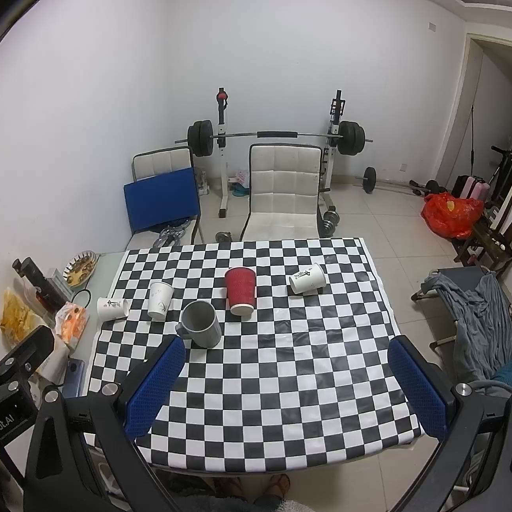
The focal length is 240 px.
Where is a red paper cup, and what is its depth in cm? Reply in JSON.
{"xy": [242, 292], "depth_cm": 61.1}
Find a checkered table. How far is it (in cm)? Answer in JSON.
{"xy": [280, 386], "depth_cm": 51.7}
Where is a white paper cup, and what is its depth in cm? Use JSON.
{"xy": [159, 299], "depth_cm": 59.3}
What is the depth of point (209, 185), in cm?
241.0
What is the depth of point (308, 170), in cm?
128.0
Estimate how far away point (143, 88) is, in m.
1.105
